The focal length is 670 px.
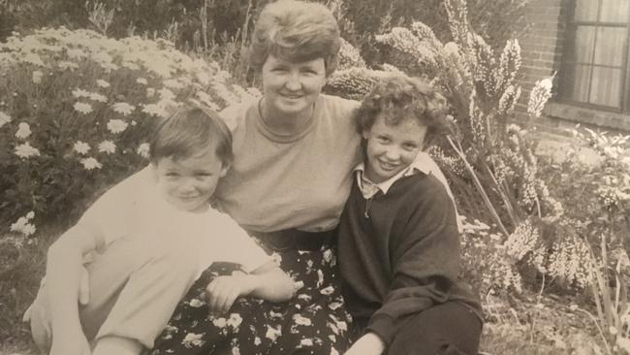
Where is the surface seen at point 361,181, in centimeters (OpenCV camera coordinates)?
(10, 1, 145)

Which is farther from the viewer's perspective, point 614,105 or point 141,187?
point 614,105

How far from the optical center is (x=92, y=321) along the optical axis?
117 centimetres

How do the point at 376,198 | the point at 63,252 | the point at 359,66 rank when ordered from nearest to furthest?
1. the point at 63,252
2. the point at 376,198
3. the point at 359,66

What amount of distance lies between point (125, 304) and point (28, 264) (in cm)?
22

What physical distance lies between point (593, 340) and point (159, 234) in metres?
1.05

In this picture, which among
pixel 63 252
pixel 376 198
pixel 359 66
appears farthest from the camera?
pixel 359 66

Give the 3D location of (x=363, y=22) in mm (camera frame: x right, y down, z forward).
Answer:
(136, -430, 1877)

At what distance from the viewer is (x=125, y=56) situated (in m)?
1.39

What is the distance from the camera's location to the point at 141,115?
138cm

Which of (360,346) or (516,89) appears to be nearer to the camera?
(360,346)

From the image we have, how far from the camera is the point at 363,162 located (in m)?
1.47

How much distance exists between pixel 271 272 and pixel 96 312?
35cm

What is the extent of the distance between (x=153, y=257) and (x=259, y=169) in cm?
35

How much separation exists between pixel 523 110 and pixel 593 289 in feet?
1.98

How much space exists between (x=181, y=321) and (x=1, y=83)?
1.76 feet

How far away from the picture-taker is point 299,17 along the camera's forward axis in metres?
1.35

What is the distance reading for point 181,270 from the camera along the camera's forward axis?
1.21 meters

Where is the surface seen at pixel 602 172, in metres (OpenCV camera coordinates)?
(0.79, -0.01, 1.86)

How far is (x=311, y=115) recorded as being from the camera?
1.48 m

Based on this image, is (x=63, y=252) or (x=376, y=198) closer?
(x=63, y=252)

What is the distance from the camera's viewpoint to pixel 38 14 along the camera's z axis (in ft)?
4.27

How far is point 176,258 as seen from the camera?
121 centimetres
